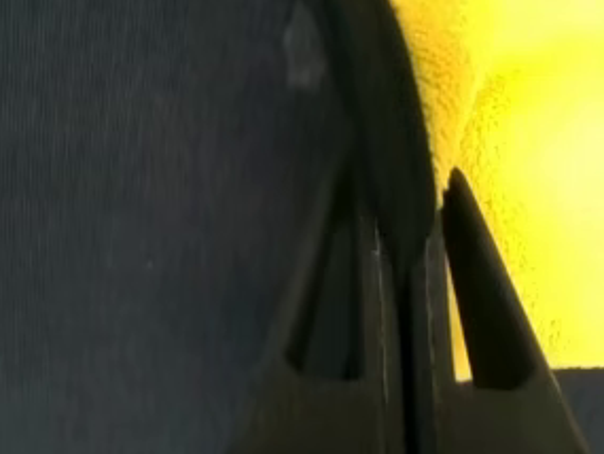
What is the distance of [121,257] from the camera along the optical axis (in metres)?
0.229

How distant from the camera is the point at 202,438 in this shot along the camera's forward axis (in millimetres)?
259

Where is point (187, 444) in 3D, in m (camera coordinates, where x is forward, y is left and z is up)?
(0.258, 0.043, -0.082)

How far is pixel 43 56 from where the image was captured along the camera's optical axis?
8.02 inches

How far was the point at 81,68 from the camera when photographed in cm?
20.7

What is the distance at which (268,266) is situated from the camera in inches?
9.48

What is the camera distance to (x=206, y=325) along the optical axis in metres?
0.243

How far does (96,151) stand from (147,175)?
0.056 feet

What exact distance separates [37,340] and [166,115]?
8.8 centimetres

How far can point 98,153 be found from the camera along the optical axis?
8.51 inches

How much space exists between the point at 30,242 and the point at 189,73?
75mm

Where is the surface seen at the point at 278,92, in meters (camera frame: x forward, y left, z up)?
(0.222, 0.007, 0.043)

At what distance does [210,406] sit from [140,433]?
0.027m

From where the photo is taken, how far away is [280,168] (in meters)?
0.230

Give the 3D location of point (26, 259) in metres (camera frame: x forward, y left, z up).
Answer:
(0.222, 0.089, -0.011)

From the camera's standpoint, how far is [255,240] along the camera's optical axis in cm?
23.7
